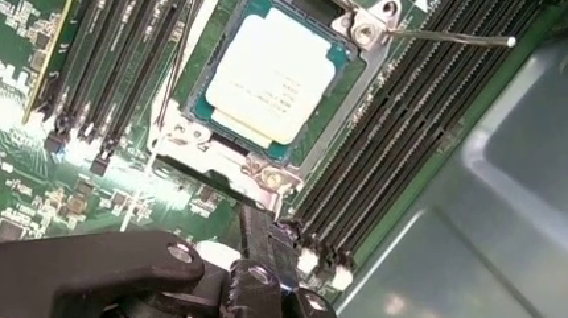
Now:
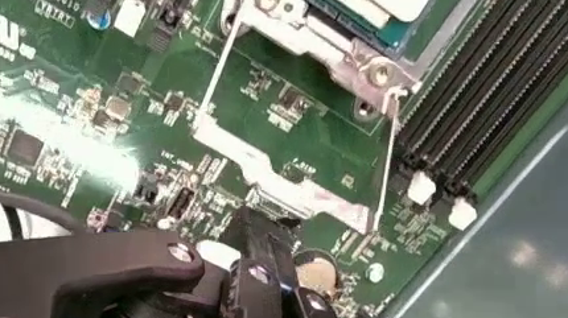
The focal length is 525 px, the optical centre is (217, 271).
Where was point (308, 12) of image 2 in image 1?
[212, 137]
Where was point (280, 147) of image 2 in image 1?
[202, 229]
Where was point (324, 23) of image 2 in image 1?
[224, 145]
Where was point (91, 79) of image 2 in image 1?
[56, 184]
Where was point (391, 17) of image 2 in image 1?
[273, 141]
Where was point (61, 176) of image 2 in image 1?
hidden
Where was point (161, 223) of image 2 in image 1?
hidden
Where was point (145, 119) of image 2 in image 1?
[98, 211]
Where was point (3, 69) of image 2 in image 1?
out of view
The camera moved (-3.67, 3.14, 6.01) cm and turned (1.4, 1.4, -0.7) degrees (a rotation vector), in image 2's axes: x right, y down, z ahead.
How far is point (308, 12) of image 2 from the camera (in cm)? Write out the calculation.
Same point in image 1: (212, 137)
Lens distortion: small
With the camera's turn undone = (212, 137) rotated by (-1.4, -1.4, 0.7) degrees = (201, 150)
Shift in y = 150 - 12 = 138 px
Pixels from centre = 150 - 271 = -121 px
Depth = (focal length * move down - pixels from centre * move ahead) / shift = (525 * 3.14 - (-121) * 6.01) / 138 = (1648.5 - (-727.21)) / 138 = 2375.71 / 138 = 17.2 cm
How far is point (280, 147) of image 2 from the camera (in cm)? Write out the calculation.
Same point in image 1: (202, 229)
Lens distortion: small
With the camera's turn undone = (202, 229) rotated by (-1.4, -1.4, 0.7) degrees = (190, 242)
Shift in y = 242 - 147 = 95 px
Pixels from centre = 242 - 271 = -29 px
Depth = (focal length * move down - pixels from centre * move ahead) / shift = (525 * 3.14 - (-29) * 6.01) / 95 = (1648.5 - (-174.29)) / 95 = 1822.79 / 95 = 19.2 cm
